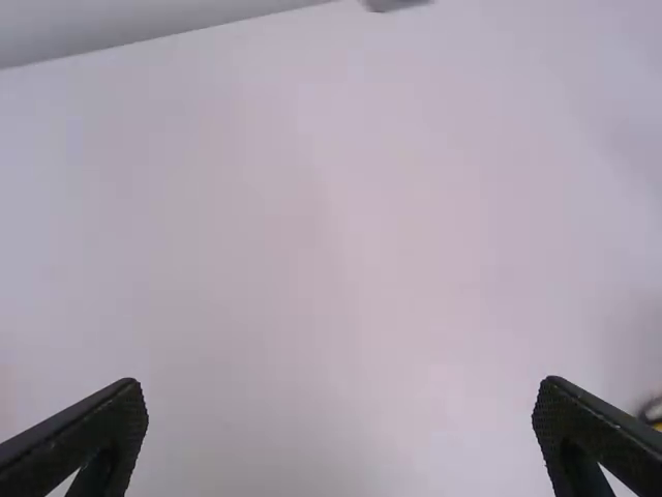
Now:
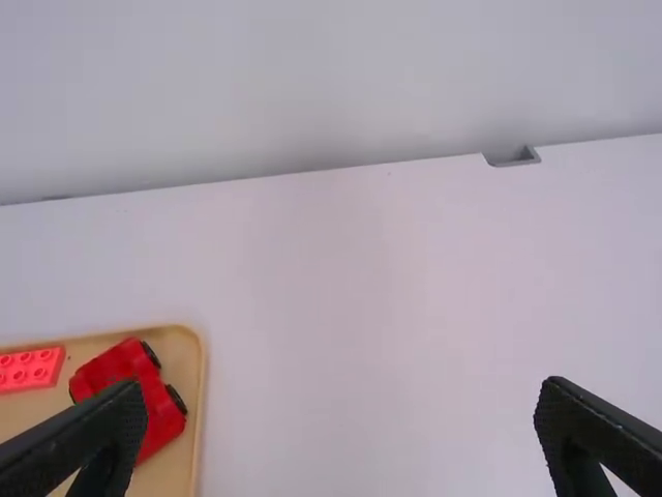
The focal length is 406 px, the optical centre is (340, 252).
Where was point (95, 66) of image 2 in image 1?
out of view
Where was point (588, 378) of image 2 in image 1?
[518, 258]
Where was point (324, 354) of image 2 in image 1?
[165, 322]
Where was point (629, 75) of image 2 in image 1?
out of view
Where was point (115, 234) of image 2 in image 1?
out of view
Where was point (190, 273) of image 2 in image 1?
out of view
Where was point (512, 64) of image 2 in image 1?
out of view
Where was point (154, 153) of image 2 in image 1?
out of view
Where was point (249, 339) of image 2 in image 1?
[35, 332]
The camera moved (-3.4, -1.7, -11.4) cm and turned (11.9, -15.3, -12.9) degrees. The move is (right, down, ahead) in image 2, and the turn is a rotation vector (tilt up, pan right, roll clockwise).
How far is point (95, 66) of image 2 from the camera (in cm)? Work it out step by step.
In image 1: out of view, so can't triangulate
Estimated depth ≈ 39.5 cm
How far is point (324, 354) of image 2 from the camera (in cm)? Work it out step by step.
In image 1: (165, 322)
Lens distortion: small
Corrected for the turn = (165, 322) rotated by (-11.9, 15.3, 12.9) degrees = (257, 375)
Parallax in x = 257 - 324 = -67 px
Pixels from centre = 257 - 340 = -83 px
Depth = (focal length * move right - pixels from centre * move ahead) / parallax = (406 * (-3.4) - (-83) * (-11.4)) / (-67) = (-1380.4 - 946.2) / (-67) = -2326.6 / (-67) = 34.7 cm
